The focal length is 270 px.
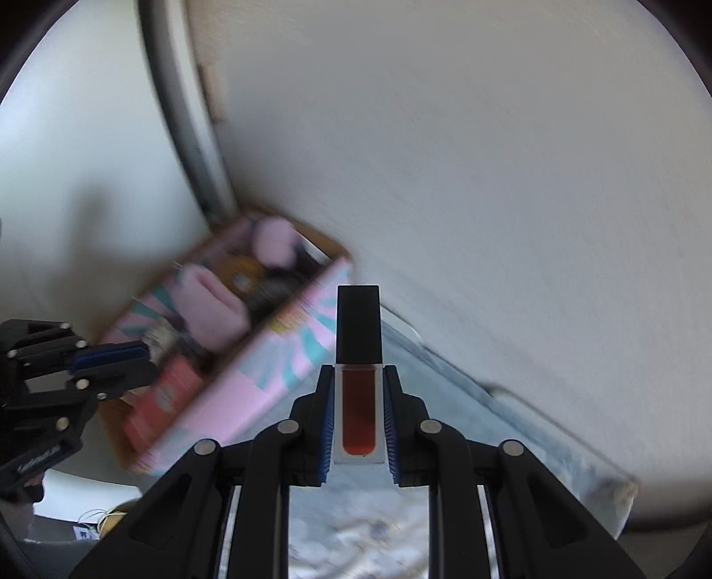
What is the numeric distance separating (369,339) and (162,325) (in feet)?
0.87

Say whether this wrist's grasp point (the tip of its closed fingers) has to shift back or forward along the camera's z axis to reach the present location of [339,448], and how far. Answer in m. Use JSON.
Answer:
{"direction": "back", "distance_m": 0.032}

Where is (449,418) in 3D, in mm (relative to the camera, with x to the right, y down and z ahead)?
(103, 132, 272)

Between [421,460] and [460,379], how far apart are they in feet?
0.84

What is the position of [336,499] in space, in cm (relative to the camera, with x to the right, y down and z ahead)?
(-2.2, 21.7, 24.0)

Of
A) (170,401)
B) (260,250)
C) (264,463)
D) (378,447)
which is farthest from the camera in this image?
(260,250)

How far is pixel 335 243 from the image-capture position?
297 millimetres

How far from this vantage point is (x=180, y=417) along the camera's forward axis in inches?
7.20

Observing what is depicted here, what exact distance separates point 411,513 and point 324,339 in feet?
0.73

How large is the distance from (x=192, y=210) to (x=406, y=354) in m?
0.34

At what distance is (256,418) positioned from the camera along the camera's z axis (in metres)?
0.27

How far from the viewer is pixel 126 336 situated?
248 mm

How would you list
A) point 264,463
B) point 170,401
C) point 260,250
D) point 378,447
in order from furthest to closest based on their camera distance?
point 260,250, point 170,401, point 378,447, point 264,463

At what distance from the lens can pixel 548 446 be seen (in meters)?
0.24

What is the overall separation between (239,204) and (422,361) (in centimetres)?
34.5

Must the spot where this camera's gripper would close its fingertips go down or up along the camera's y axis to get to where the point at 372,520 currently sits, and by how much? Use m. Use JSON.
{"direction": "down", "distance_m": 0.203}

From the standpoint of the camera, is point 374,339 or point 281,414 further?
point 281,414

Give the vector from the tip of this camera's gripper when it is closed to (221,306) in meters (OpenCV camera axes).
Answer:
(-0.121, -0.030, 0.095)

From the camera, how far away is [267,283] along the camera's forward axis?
0.27m

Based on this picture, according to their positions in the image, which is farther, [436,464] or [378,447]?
[378,447]

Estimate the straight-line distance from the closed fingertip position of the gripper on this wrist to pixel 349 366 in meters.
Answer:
0.01

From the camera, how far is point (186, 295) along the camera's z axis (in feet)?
0.71

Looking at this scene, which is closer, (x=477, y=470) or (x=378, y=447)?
(x=477, y=470)

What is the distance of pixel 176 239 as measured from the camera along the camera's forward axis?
318mm

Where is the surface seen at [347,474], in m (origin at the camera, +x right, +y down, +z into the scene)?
(-0.009, 0.188, 0.252)

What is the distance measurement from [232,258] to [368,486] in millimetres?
301

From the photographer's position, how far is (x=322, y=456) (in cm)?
6.8
